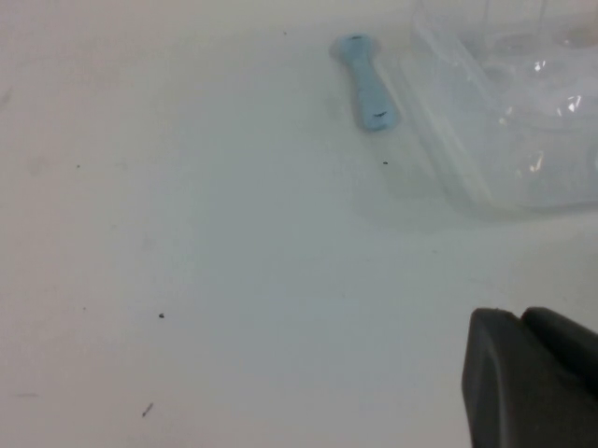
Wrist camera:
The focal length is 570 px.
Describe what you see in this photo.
A small blue piece lies beside a clear plastic container on a pale, speckled surface, with part of a dark gripper in the bottom right corner.
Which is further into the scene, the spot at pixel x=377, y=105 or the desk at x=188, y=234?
The spot at pixel x=377, y=105
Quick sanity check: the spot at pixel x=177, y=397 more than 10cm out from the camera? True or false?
True
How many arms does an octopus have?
An octopus has eight arms.
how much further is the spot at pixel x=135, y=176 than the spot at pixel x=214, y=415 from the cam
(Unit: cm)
~12cm
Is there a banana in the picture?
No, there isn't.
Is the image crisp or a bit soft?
It is a bit soft and hazy, with fine detail blurred.
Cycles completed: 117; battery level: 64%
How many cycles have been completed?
117 cycles have been completed.
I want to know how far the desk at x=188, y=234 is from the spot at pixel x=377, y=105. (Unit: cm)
~16cm
